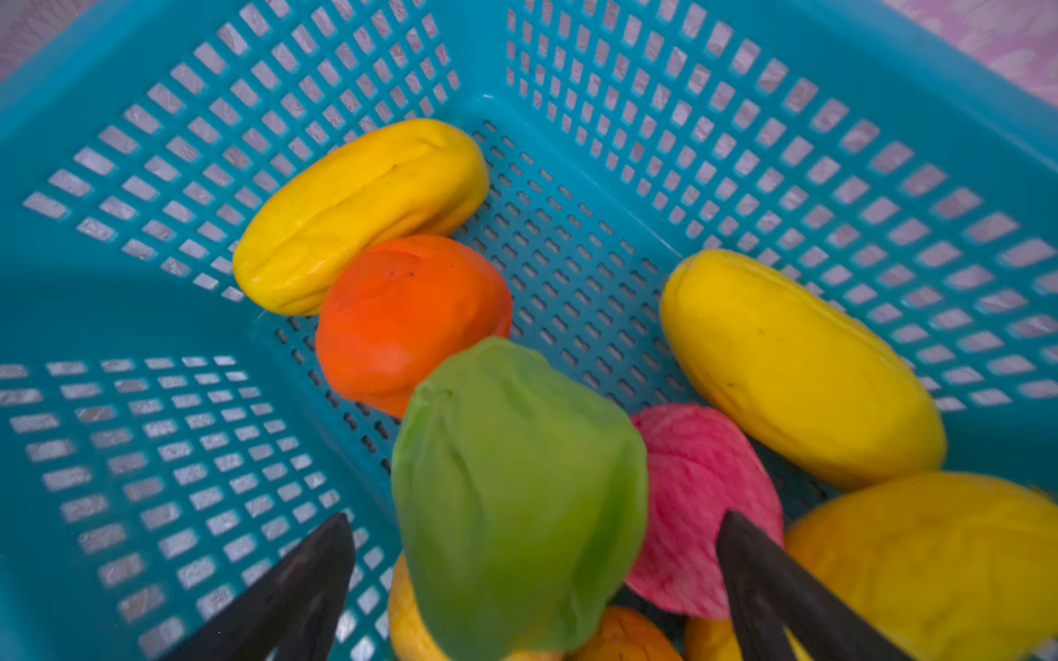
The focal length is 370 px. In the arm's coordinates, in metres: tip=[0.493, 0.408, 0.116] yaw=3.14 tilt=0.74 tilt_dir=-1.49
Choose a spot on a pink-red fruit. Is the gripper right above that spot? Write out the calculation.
Pink-red fruit: pixel (698, 492)
Going straight down, the gripper lands at: (527, 534)
Error right in the image ≈ 0.052 m
Error up in the image ≈ 0.006 m
Image right, in the arm's axes = (cos(yaw), sin(yaw)) = (cos(3.14), sin(3.14)) = (-1.000, 0.002)
Image up, in the arm's axes = (-sin(yaw), cos(yaw)) = (-0.002, -1.000)
Move = error right × image right + error up × image up = 0.052 × (-1.000, 0.002) + 0.006 × (-0.002, -1.000) = (-0.052, -0.006) m
New position = tip + move = (0.493, 0.408) + (-0.052, -0.006) = (0.441, 0.402) m
Distance to move = √((-0.052)² + (-0.006)²) = 0.052 m
Lined up (within 0.02 m)? 0.052 ≥ 0.02, so no
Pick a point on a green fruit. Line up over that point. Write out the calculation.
Green fruit: pixel (516, 486)
Going straight down, the gripper lands at: (527, 534)
Error right in the image ≈ -0.001 m
Error up in the image ≈ 0.013 m
Image right, in the arm's axes = (cos(yaw), sin(yaw)) = (cos(3.14), sin(3.14)) = (-1.000, 0.002)
Image up, in the arm's axes = (-sin(yaw), cos(yaw)) = (-0.002, -1.000)
Move = error right × image right + error up × image up = -0.001 × (-1.000, 0.002) + 0.013 × (-0.002, -1.000) = (0.001, -0.013) m
New position = tip + move = (0.493, 0.408) + (0.001, -0.013) = (0.494, 0.395) m
Distance to move = √(0.001² + (-0.013)²) = 0.013 m
Already lined up (within 0.02 m)? 0.013 < 0.02, so yes
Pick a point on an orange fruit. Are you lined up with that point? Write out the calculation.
Orange fruit: pixel (412, 320)
Going straight down, the gripper lands at: (527, 534)
Error right in the image ≈ -0.041 m
Error up in the image ≈ 0.058 m
Image right, in the arm's axes = (cos(yaw), sin(yaw)) = (cos(3.14), sin(3.14)) = (-1.000, 0.002)
Image up, in the arm's axes = (-sin(yaw), cos(yaw)) = (-0.002, -1.000)
Move = error right × image right + error up × image up = -0.041 × (-1.000, 0.002) + 0.058 × (-0.002, -1.000) = (0.041, -0.058) m
New position = tip + move = (0.493, 0.408) + (0.041, -0.058) = (0.534, 0.350) m
Distance to move = √(0.041² + (-0.058)²) = 0.071 m
Lined up (within 0.02 m)? 0.071 ≥ 0.02, so no
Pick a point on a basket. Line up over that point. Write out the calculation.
Basket: pixel (744, 144)
Going straight down, the gripper lands at: (527, 534)
Error right in the image ≈ 0.078 m
Error up in the image ≈ 0.117 m
Image right, in the arm's axes = (cos(yaw), sin(yaw)) = (cos(3.14), sin(3.14)) = (-1.000, 0.002)
Image up, in the arm's axes = (-sin(yaw), cos(yaw)) = (-0.002, -1.000)
Move = error right × image right + error up × image up = 0.078 × (-1.000, 0.002) + 0.117 × (-0.002, -1.000) = (-0.078, -0.117) m
New position = tip + move = (0.493, 0.408) + (-0.078, -0.117) = (0.415, 0.291) m
Distance to move = √((-0.078)² + (-0.117)²) = 0.141 m
Already lined up (within 0.02 m)? 0.141 ≥ 0.02, so no
